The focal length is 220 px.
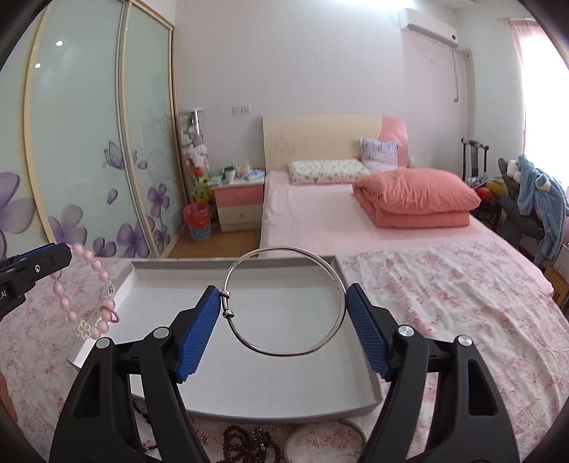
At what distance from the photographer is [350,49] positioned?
1.54 metres

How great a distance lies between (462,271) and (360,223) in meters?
0.84

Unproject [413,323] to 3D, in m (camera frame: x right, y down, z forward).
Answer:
(0.154, 0.110, 0.211)

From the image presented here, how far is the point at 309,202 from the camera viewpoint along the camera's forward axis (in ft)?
4.50

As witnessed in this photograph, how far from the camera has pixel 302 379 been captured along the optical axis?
17.1 cm

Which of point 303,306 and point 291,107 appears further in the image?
point 291,107

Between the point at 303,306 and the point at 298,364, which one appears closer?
the point at 298,364

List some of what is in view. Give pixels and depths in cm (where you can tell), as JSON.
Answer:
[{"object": "pink bed", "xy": [356, 221], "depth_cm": 112.4}, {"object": "bracelet", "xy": [94, 296]}, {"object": "silver bangle", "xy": [338, 285]}, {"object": "shallow grey tray", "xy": [356, 374], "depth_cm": 16.5}]

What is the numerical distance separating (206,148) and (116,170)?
37.81 inches

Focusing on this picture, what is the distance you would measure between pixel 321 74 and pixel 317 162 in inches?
35.65

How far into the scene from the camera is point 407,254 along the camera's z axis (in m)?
0.34

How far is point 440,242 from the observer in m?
0.88

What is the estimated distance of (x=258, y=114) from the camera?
185.9cm

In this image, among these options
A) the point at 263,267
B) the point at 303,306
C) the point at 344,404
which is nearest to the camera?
the point at 344,404

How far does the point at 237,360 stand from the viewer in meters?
0.19

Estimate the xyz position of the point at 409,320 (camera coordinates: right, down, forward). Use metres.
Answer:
(0.150, 0.106, 0.217)

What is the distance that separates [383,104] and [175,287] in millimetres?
2369

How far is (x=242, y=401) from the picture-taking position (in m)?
0.15
